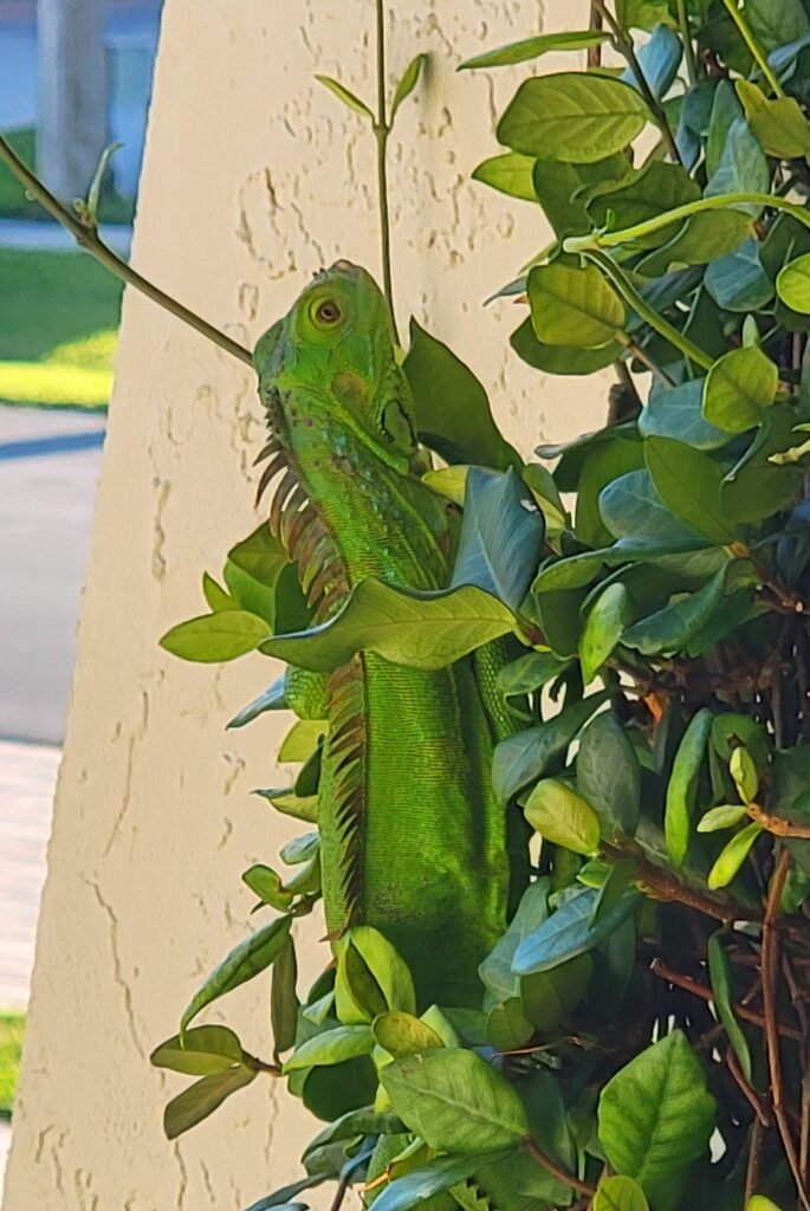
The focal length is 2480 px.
Seen from the camera, the brown branch at pixel (557, 1169) lies at a depth of 89.5 centimetres.
The scene depth at the thin stem at pixel (647, 309) is 86.3 centimetres.
